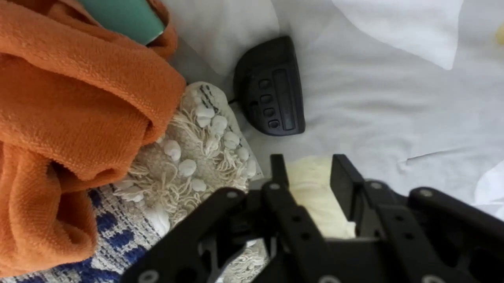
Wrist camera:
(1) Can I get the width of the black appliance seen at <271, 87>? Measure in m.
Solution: 0.065 metres
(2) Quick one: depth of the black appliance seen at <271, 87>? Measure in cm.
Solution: 26.8 centimetres
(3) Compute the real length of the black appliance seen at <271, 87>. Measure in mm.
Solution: 93 millimetres
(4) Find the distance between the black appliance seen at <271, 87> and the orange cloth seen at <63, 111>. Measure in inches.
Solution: 6.5 inches
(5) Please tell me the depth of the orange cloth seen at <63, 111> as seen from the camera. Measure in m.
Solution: 0.177 metres
